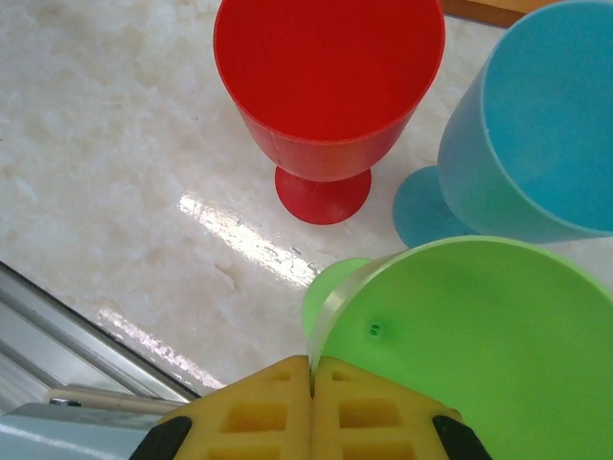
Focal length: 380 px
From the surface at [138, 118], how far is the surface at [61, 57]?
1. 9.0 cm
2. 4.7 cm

1.

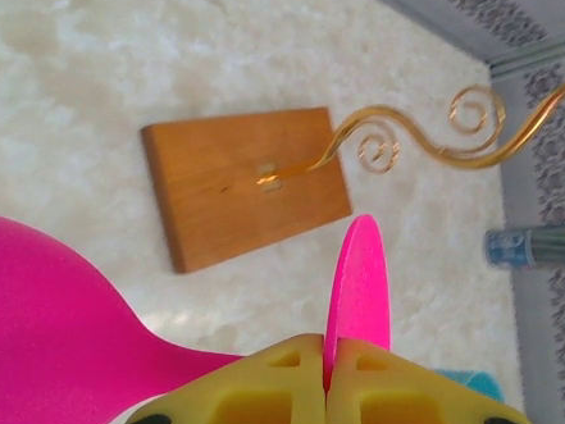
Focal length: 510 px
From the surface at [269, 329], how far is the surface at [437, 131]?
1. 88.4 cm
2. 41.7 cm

2.

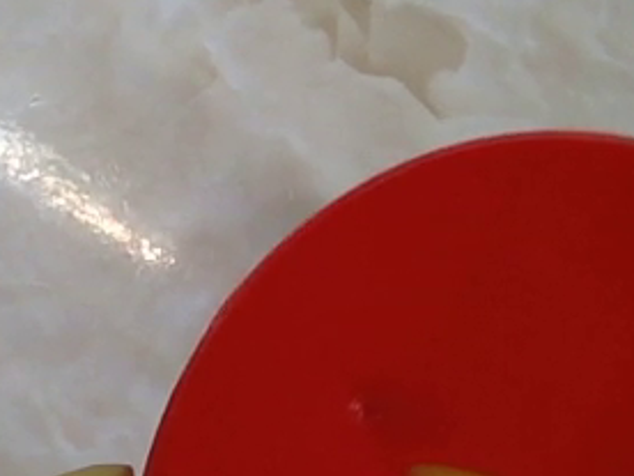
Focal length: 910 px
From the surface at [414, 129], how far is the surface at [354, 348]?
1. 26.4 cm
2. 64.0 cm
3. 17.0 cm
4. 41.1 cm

3.

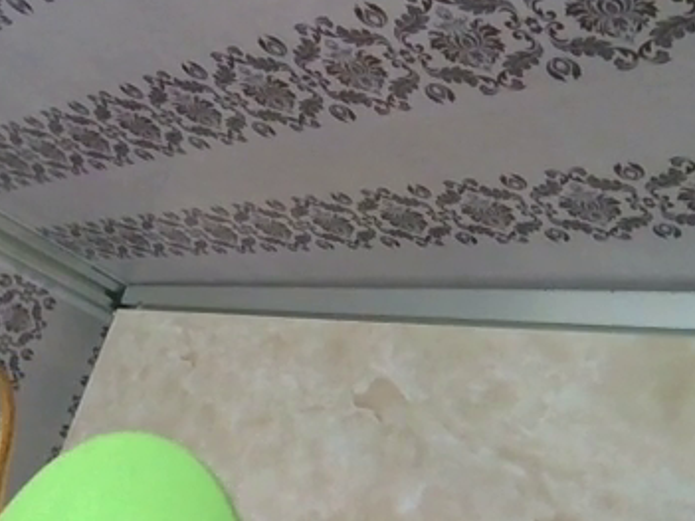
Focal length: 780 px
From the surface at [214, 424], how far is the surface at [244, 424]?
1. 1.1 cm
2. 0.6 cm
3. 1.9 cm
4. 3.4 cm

4.

